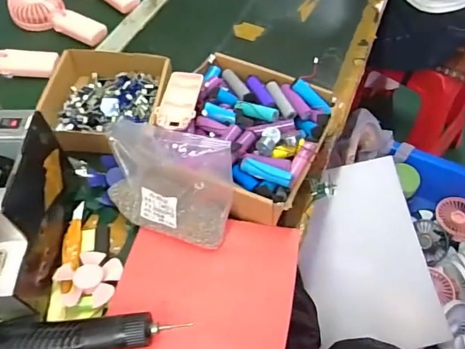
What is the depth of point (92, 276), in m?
0.491
